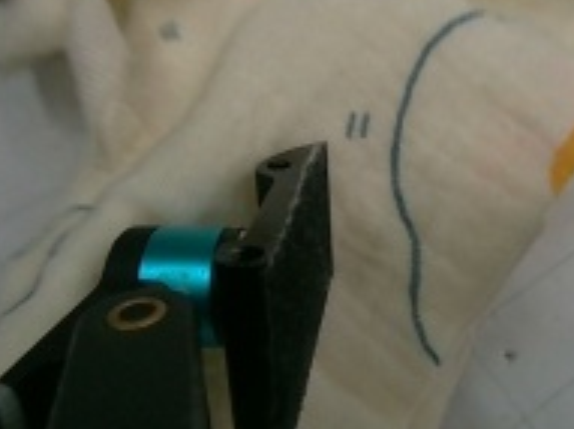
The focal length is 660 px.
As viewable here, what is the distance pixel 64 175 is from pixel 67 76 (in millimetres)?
30

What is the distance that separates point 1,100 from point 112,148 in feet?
0.174

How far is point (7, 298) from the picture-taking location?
0.140 m

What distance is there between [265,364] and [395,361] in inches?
1.41

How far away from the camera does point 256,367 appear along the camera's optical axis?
74 mm

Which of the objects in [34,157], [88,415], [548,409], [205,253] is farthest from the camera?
[34,157]

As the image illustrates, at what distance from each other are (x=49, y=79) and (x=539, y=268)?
0.420 ft

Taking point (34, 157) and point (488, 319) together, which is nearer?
point (488, 319)

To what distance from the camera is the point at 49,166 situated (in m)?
0.162

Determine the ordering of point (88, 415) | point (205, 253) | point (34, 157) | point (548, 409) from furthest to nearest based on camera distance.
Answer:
point (34, 157) > point (548, 409) > point (205, 253) > point (88, 415)

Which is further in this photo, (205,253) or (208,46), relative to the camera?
(208,46)

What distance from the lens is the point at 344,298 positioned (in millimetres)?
105

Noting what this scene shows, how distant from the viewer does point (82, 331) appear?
0.069 metres

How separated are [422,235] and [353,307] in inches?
0.62

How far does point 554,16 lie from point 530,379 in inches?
3.13

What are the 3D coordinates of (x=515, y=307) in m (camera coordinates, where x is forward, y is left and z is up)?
(0.129, -0.047, -0.019)

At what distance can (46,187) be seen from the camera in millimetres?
159

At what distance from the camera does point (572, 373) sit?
0.122 meters

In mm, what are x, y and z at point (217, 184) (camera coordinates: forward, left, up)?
(114, 11, 5)

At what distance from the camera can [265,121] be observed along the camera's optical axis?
0.116 m

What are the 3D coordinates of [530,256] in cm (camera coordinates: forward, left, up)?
(13.4, -5.2, -0.9)

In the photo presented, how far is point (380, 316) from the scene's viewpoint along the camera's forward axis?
10.4 cm
